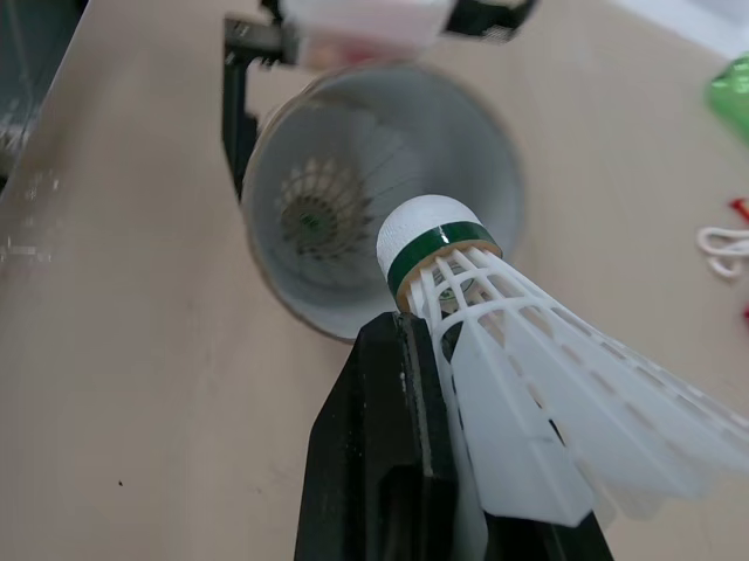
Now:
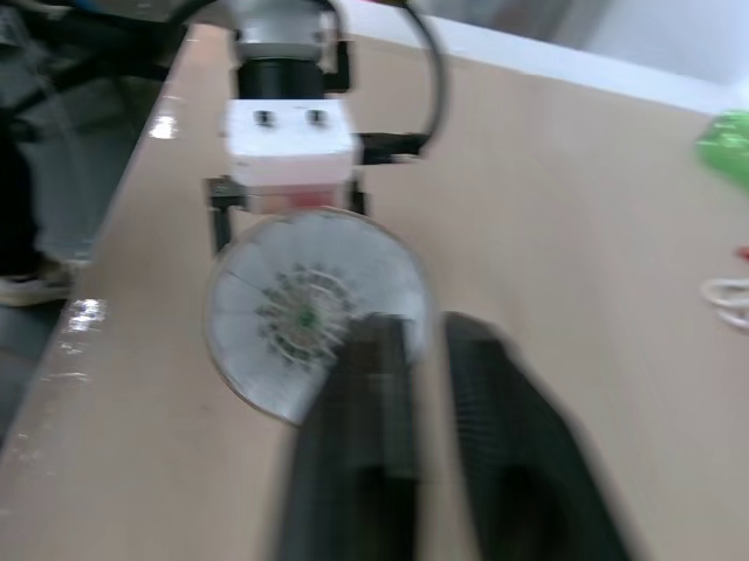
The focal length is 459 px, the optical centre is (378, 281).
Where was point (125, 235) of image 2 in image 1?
[86, 87]
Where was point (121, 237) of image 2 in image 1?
[80, 89]
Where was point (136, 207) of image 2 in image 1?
[99, 53]
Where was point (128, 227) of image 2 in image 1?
[89, 77]
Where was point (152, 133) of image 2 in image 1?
out of view
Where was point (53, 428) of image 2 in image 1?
[1, 315]
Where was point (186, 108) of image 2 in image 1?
out of view
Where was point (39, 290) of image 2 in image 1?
out of view
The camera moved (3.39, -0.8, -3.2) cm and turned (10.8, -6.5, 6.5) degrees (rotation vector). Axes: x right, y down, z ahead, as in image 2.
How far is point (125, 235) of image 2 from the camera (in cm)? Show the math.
In image 1: (86, 87)
Lens distortion: small
Corrected for the turn = (86, 87) rotated by (-10.8, 6.5, -6.5) degrees = (154, 218)
Parallax in x = 154 - 125 = 29 px
Pixels from centre = 154 - 378 = -224 px
Depth = (focal length * move right - pixels from centre * move ahead) / parallax = (459 * 3.39 - (-224) * (-3.2)) / 29 = (1556.01 - 716.8) / 29 = 839.21 / 29 = 28.9 cm
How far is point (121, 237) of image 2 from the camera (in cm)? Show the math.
In image 1: (80, 89)
Lens distortion: small
Corrected for the turn = (80, 89) rotated by (-10.8, 6.5, -6.5) degrees = (149, 220)
Parallax in x = 149 - 121 = 28 px
Pixels from centre = 149 - 378 = -229 px
Depth = (focal length * move right - pixels from centre * move ahead) / parallax = (459 * 3.39 - (-229) * (-3.2)) / 28 = (1556.01 - 732.8) / 28 = 823.21 / 28 = 29.4 cm
